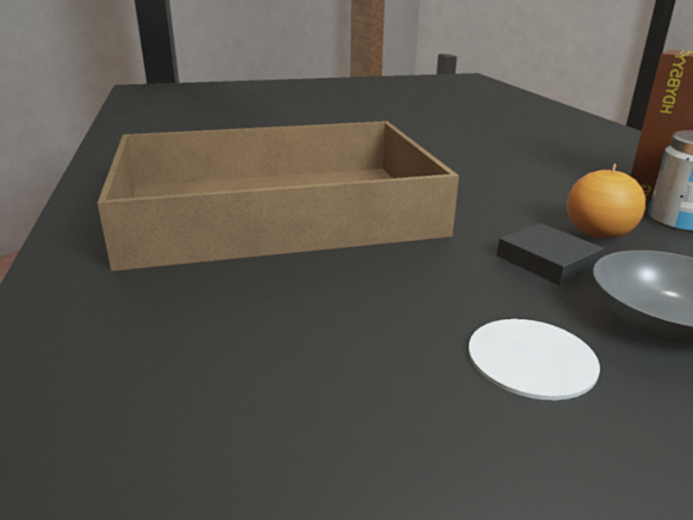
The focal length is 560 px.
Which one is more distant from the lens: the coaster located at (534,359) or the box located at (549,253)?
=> The box, by depth.
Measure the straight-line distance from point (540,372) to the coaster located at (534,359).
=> Around 0.6 inches.
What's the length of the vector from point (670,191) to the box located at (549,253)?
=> Somewhere around 8.6 inches.
